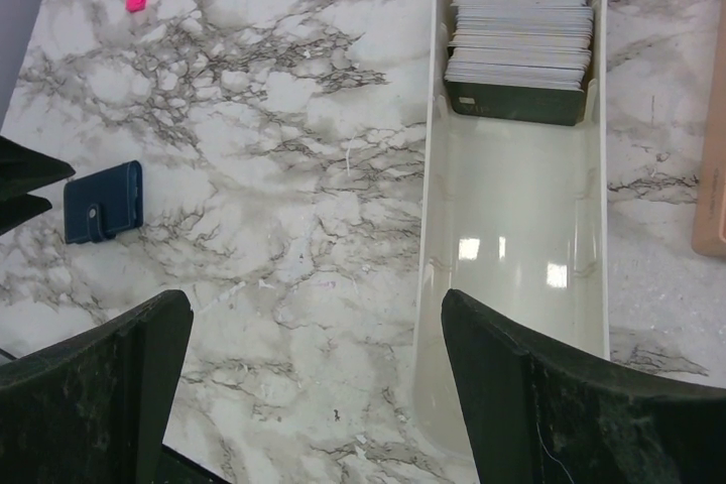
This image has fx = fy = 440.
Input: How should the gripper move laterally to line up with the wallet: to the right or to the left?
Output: left
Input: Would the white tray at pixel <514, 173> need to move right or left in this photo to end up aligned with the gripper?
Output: left
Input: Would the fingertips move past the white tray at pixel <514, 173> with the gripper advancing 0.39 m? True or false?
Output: true
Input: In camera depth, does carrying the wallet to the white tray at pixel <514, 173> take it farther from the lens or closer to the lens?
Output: closer
